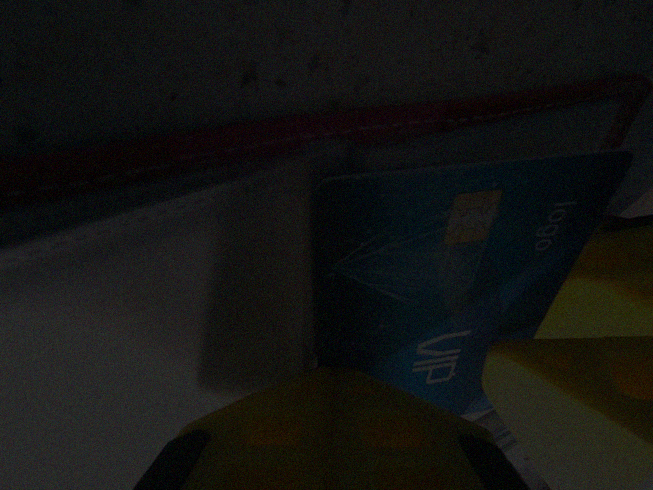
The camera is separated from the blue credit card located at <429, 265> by 7.5 centimetres.
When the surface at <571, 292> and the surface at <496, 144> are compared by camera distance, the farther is the surface at <571, 292>.
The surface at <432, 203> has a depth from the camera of 6.5 centimetres.
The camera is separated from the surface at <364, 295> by 7.5 centimetres.
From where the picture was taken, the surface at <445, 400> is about 10.6 centimetres away.
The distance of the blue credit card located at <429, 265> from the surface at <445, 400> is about 5.0 centimetres.
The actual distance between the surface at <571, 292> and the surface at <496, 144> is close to 5.0 centimetres.
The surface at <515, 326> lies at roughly 9.5 centimetres from the camera.
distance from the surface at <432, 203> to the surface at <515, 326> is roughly 4.9 centimetres
